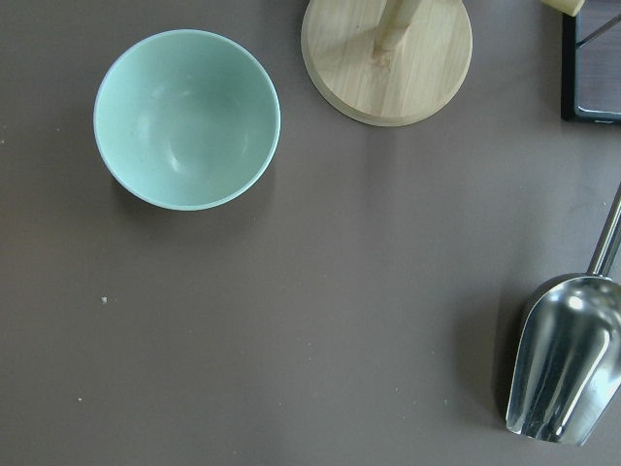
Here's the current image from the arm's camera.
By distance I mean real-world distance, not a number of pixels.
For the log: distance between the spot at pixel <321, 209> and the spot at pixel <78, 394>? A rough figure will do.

25 cm.

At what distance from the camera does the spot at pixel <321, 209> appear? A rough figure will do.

39 cm.

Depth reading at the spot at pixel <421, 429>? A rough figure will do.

38 cm.

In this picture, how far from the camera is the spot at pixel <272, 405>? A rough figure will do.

37 cm.

